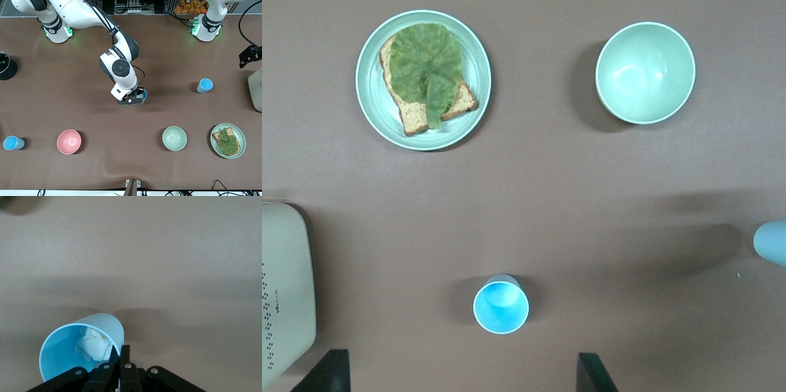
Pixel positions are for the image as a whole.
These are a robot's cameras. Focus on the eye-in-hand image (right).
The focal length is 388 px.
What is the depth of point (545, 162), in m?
0.593
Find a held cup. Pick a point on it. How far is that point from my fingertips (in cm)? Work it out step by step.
Where the fingertips would meet: pixel (463, 373), depth: about 16.4 cm
Held cup: pixel (782, 246), depth: about 51.0 cm
Ahead = object depth - fingertip depth = 51.0 - 16.4 = 34.6 cm
Right of the fingertips: about 40.3 cm
Down from the fingertips: about -3.7 cm
Straight-line distance = sqrt(ahead^2 + right^2 + down^2) = sqrt(34.6^2 + 40.3^2 + (-3.7)^2) = 53.2 cm
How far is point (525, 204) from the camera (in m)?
0.602
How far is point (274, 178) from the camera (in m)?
0.607
